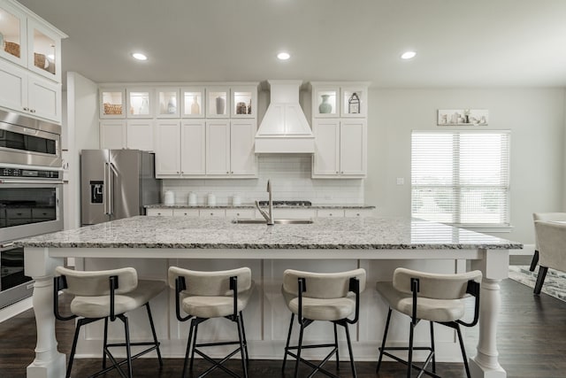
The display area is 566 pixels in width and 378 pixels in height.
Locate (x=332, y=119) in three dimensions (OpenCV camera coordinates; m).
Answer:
(0.77, -1.06, 4.69)

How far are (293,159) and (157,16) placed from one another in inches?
110

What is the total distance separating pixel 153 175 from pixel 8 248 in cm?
222

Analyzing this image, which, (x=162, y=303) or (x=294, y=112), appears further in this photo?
(x=294, y=112)

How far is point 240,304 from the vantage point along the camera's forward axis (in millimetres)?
1684

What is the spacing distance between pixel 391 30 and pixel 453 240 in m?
2.31

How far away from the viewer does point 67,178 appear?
432 cm

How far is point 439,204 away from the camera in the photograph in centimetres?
516

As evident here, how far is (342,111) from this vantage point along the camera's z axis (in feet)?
15.3

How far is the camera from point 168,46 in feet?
11.3

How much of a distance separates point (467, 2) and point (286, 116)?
255cm

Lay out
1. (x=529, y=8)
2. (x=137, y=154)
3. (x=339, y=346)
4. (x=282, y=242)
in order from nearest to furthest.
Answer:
1. (x=282, y=242)
2. (x=339, y=346)
3. (x=529, y=8)
4. (x=137, y=154)

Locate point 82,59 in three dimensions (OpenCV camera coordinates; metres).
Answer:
(-2.52, -1.62, 3.84)

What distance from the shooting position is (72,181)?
167 inches

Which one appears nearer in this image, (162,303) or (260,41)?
(162,303)

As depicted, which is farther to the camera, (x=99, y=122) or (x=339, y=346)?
(x=99, y=122)

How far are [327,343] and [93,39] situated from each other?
3.75m

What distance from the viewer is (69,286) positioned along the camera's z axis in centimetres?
169

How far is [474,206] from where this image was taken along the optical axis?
515 centimetres

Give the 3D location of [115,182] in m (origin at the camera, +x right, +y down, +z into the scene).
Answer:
(-2.32, -0.09, 4.24)

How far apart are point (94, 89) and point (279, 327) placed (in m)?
4.58

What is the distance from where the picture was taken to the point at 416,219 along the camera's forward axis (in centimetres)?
299

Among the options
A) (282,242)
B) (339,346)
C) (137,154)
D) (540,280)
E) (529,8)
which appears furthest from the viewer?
(137,154)
